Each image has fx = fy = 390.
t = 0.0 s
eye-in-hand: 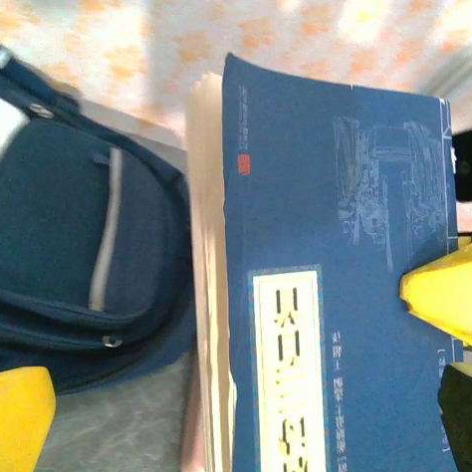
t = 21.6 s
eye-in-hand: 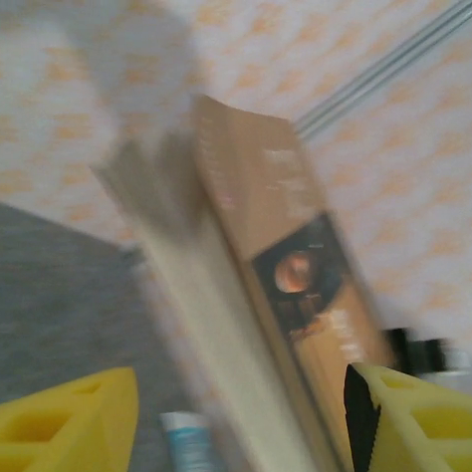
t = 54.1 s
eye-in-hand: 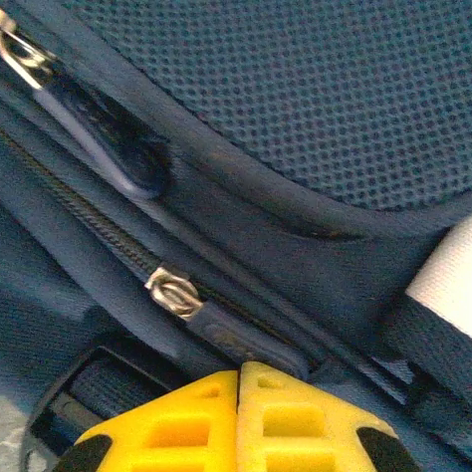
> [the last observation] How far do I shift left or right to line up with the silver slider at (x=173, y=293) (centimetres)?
Left by 1.6 centimetres
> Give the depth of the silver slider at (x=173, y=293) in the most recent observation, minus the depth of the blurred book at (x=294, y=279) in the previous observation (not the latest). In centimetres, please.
-9.6 centimetres
